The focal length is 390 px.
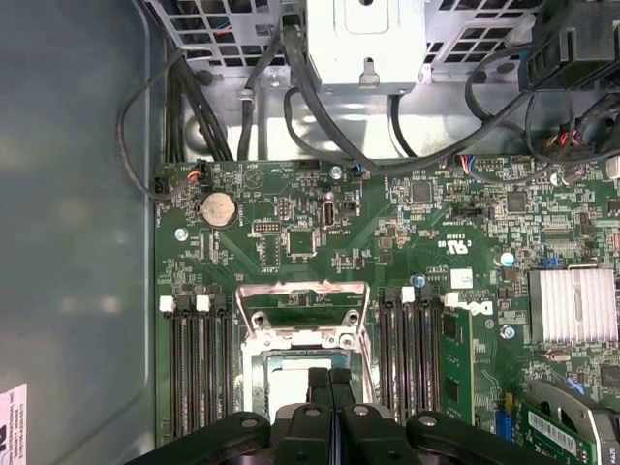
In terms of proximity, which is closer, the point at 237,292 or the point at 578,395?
the point at 578,395

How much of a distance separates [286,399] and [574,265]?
0.611 ft

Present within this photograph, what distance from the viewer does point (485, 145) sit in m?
0.25

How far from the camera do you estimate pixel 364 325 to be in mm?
229

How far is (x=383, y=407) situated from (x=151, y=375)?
0.524 ft

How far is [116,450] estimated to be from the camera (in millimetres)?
186

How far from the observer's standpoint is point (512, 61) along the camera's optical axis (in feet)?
0.80

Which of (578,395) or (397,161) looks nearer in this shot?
(578,395)

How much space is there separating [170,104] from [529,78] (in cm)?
20.8

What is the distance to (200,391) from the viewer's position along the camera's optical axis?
8.86 inches

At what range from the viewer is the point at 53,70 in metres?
0.14

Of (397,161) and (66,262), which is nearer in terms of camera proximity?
(66,262)

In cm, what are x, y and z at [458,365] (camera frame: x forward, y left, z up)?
(20.4, -8.1, -6.9)

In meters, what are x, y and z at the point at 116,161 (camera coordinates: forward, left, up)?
(0.192, 0.096, 0.038)

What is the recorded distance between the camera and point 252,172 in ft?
0.77

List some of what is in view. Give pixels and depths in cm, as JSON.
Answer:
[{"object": "finned heatsink", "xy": [572, 305], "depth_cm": 21.9}, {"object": "cpu cover", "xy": [305, 287], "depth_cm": 22.8}]

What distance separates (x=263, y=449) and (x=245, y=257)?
0.456ft

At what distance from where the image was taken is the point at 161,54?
241mm
